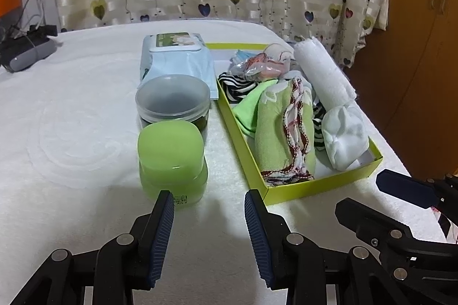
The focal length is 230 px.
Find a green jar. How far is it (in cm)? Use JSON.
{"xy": [170, 147], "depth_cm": 15.5}
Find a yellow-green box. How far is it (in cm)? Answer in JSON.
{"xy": [272, 195], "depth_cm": 17.4}
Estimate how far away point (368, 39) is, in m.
0.783
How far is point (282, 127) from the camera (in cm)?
18.8
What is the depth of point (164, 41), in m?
0.271
